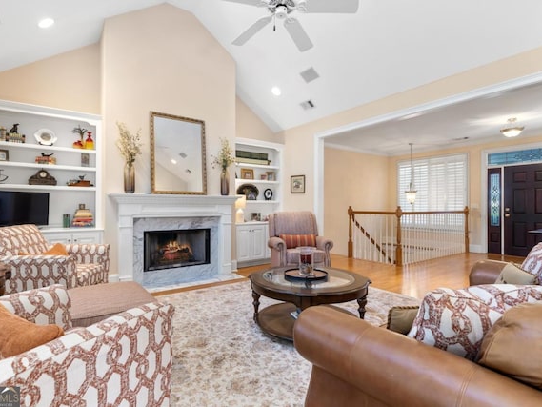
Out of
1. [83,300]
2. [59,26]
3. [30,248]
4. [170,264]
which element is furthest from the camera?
[170,264]

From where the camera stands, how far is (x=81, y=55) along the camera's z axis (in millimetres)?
4306

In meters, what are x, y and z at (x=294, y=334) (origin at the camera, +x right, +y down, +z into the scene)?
(0.10, 0.57, 1.33)

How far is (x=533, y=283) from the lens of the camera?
176 centimetres

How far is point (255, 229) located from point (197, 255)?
1.19 m

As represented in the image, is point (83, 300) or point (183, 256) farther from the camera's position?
point (183, 256)

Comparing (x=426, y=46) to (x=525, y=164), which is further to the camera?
(x=525, y=164)

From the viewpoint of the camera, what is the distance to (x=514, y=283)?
70.1 inches

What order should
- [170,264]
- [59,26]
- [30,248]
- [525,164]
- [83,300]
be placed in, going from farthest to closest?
[525,164]
[170,264]
[59,26]
[30,248]
[83,300]

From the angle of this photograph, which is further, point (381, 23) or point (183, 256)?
point (183, 256)

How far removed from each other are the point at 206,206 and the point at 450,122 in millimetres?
4608

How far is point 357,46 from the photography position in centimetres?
400

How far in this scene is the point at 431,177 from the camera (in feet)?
26.0

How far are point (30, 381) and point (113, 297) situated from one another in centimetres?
128

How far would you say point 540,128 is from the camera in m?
6.09

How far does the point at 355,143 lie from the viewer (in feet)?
24.1

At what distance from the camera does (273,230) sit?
187 inches

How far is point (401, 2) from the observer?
10.9ft

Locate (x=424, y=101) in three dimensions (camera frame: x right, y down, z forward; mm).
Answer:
(2013, -1339, 4029)

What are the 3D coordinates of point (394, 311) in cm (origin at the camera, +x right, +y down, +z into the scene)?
(55, 48, 136)

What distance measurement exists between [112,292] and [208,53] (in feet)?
13.7

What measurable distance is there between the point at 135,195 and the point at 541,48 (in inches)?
194

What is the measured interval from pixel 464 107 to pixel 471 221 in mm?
3644
